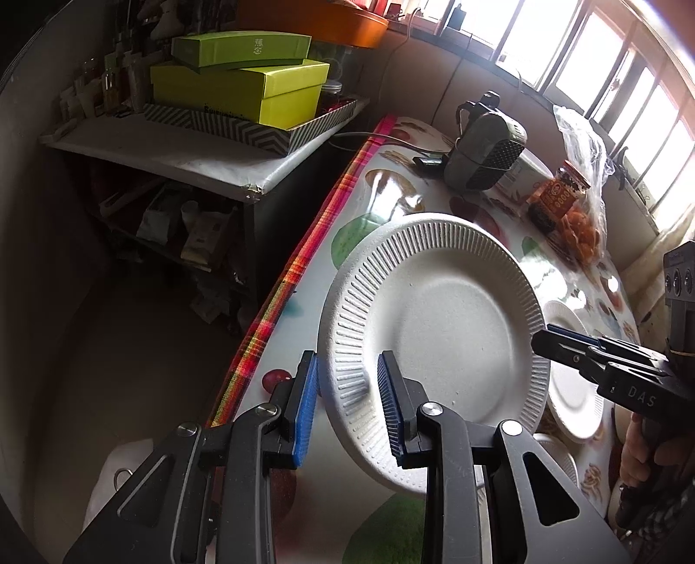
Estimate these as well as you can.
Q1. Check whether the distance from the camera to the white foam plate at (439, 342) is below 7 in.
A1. yep

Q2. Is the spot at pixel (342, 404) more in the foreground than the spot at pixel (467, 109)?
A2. yep

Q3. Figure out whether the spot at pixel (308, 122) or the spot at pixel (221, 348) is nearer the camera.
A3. the spot at pixel (308, 122)

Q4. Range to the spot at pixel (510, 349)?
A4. 6 in

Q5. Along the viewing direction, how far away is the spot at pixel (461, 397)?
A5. 6 in

